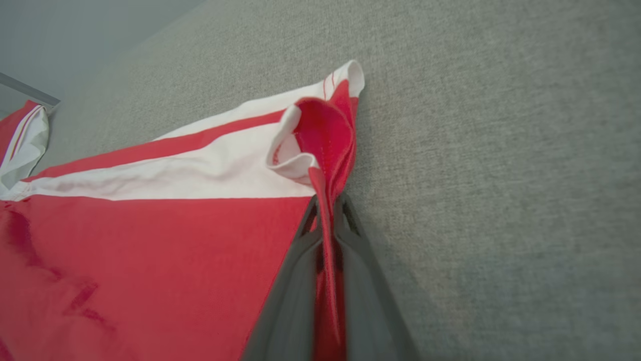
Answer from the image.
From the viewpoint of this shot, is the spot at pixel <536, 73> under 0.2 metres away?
yes

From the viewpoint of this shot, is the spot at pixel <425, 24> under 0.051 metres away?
no

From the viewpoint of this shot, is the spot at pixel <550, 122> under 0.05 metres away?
no

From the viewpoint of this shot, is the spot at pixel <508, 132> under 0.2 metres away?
yes

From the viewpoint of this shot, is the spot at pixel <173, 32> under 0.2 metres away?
no

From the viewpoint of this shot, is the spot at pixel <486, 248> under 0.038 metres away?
no

